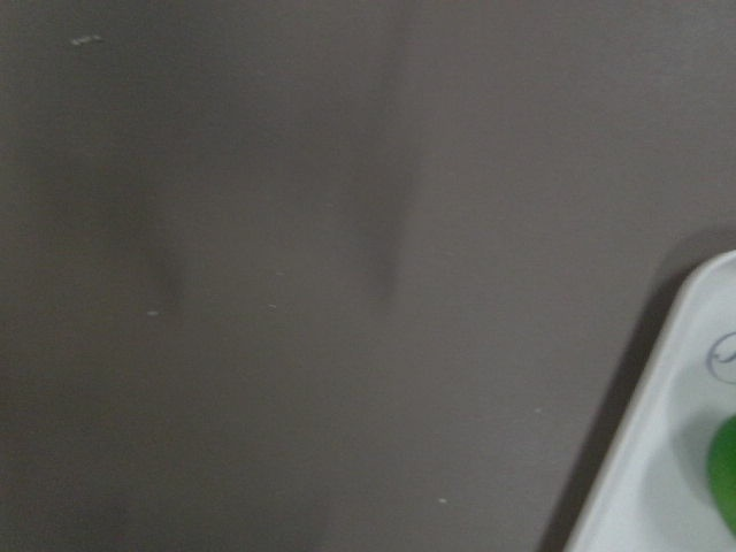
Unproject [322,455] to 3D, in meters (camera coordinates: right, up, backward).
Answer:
(-0.022, -0.083, -0.252)

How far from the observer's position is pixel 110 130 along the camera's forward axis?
23.3cm

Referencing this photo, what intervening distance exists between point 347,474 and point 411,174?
0.469ft

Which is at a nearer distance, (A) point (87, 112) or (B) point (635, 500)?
(A) point (87, 112)

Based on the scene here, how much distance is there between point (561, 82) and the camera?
0.774 feet

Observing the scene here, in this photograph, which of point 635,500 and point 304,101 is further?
point 635,500

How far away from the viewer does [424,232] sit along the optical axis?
0.793 ft

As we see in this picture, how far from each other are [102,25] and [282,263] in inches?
4.99

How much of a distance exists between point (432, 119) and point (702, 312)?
15.4cm

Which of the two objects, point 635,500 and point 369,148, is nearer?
point 369,148

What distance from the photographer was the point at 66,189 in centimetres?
23.5

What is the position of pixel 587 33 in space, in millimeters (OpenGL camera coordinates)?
(96, 108, -234)

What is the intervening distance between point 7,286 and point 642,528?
0.32 metres

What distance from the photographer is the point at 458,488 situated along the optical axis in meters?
0.26

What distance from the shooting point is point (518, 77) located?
0.23 m

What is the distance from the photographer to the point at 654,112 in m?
0.24

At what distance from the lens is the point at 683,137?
0.788 feet

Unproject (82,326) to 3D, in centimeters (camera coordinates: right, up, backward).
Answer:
(-12.9, -2.1, -24.2)

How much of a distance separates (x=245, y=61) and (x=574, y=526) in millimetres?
265

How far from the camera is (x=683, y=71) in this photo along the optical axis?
0.24 meters

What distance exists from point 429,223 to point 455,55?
0.242 feet
